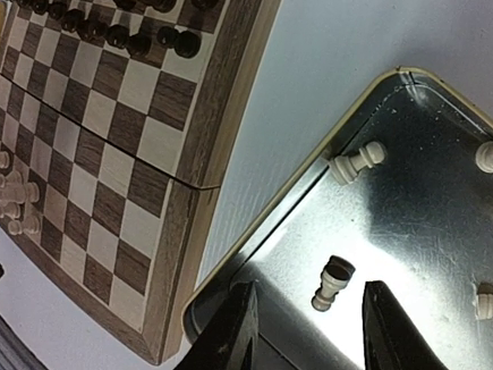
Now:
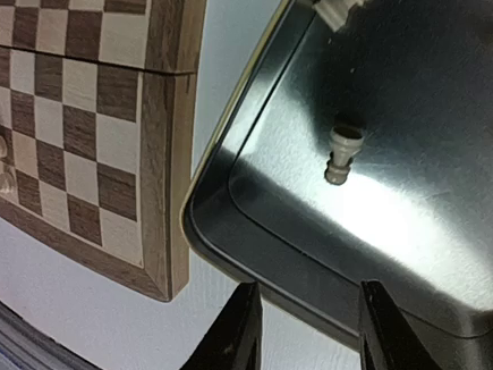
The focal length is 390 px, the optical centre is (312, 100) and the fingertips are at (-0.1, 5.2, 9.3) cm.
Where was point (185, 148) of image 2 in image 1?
[198, 248]
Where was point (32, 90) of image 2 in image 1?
[72, 157]
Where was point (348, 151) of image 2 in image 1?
[335, 288]
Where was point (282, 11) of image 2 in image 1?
[303, 168]
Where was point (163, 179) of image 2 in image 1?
[174, 271]
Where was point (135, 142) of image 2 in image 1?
[156, 234]
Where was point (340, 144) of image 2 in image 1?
[328, 282]
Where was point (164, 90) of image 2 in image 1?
[189, 200]
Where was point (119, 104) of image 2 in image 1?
[148, 199]
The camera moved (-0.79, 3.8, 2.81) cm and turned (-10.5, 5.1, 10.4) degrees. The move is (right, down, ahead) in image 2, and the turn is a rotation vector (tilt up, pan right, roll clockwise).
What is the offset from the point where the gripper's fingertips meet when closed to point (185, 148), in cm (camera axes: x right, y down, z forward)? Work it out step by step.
Match in image 1: (198, 248)
Lens distortion: too large to triangulate
Depth by eye: about 20.9 cm
Right of the camera: about -7.1 cm
Down from the camera: about 2.7 cm
From the fingertips = (right, down, depth) - fingertips = (-7.1, 2.7, 20.9) - (-0.1, 5.2, 9.3) = (-7.0, -2.5, 11.6) cm
Between the fingers? no
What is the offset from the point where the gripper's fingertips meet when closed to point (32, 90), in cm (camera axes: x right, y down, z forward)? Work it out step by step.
Match in image 1: (72, 157)
Lens distortion: too large to triangulate
Depth by eye: about 21.3 cm
Right of the camera: about -18.6 cm
Down from the camera: about -0.7 cm
From the fingertips = (right, down, depth) - fingertips = (-18.6, -0.7, 21.3) - (-0.1, 5.2, 9.3) = (-18.5, -5.9, 12.0) cm
Between the fingers? no
